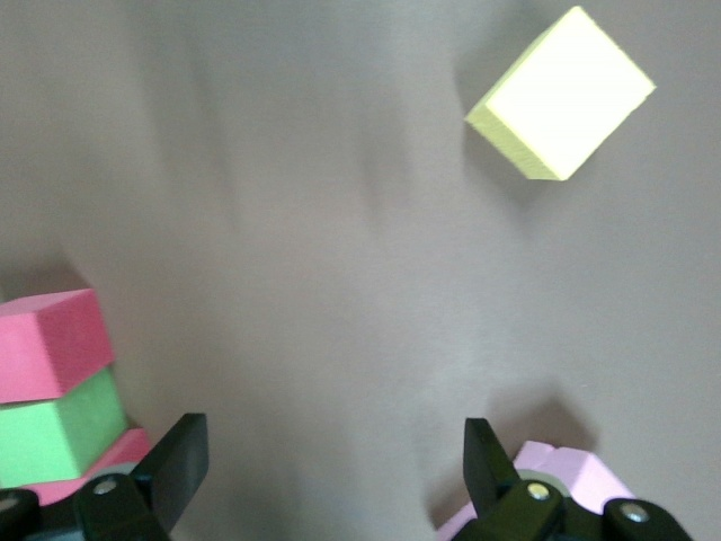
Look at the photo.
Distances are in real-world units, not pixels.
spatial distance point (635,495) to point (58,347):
444 mm
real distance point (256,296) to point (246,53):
165 mm
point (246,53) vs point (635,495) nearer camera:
point (246,53)
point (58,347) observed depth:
288 mm
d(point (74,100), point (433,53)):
243 mm
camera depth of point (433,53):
278 mm
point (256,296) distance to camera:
321 mm
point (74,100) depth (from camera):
294 mm
